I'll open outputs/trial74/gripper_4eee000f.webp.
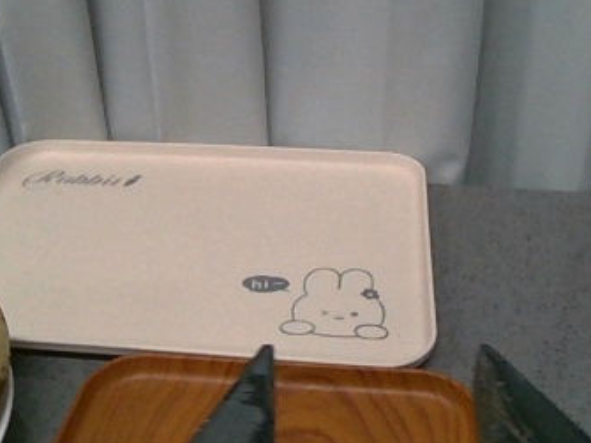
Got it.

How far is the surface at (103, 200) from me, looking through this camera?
About 0.59 m
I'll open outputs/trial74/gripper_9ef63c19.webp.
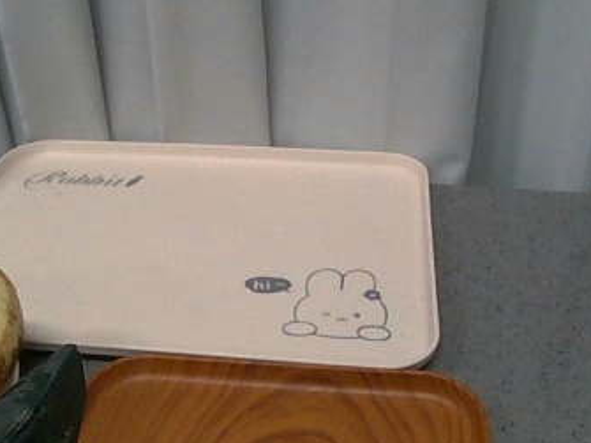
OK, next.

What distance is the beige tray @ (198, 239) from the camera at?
About 0.54 m
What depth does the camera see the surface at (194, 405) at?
About 0.40 m
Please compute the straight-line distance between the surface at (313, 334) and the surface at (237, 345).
About 0.05 m
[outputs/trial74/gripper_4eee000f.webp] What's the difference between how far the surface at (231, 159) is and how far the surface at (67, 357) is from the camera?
About 0.20 m
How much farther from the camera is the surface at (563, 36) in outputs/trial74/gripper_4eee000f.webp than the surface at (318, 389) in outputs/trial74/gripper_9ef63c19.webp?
0.14 m
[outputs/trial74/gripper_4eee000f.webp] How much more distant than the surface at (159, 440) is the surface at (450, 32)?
About 0.17 m
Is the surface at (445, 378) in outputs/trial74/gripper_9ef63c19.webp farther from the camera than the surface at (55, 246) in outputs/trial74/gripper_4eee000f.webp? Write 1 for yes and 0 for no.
0
